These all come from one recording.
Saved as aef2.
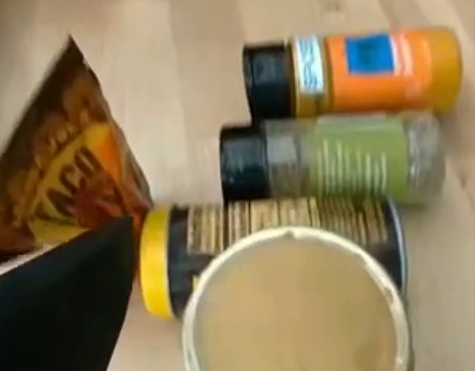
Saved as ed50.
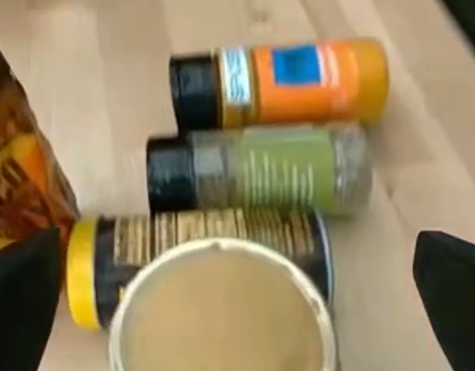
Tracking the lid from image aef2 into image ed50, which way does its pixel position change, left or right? left
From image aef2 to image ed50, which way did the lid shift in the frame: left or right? left
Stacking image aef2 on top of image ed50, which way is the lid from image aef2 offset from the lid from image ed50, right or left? right
